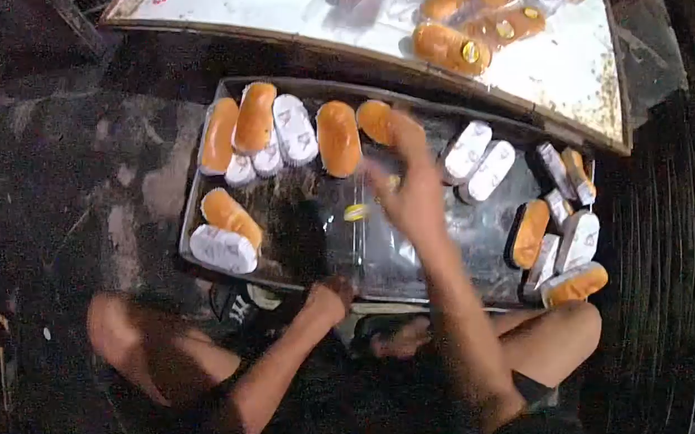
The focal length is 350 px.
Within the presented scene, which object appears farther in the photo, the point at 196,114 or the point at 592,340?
the point at 196,114

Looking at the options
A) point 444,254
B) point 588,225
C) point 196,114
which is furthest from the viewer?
point 196,114

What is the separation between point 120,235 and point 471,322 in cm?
86.3

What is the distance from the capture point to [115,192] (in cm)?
79.6

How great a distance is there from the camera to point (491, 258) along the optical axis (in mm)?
645

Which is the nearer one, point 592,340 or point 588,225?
point 592,340

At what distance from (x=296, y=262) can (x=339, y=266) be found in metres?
0.082

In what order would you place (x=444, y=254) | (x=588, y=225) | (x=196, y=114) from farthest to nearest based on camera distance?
(x=196, y=114) → (x=588, y=225) → (x=444, y=254)

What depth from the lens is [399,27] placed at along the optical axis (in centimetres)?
55.5

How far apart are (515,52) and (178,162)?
81.7cm

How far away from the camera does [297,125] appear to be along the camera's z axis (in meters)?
0.626

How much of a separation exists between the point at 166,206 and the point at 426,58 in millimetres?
678

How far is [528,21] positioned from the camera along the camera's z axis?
537 mm

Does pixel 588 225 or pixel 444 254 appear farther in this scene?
pixel 588 225

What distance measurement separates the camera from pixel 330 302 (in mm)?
497

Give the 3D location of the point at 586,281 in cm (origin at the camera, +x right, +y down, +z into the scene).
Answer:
(44.9, 12.8, 52.8)

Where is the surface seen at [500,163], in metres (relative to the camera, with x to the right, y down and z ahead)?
(0.300, -0.107, 0.626)

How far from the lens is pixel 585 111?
1.818 ft

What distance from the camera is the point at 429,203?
0.329 meters

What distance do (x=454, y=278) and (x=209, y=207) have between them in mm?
469

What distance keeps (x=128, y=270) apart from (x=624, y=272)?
129.4 cm

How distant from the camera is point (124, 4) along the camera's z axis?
0.549 metres

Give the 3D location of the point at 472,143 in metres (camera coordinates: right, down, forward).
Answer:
(0.240, -0.143, 0.626)
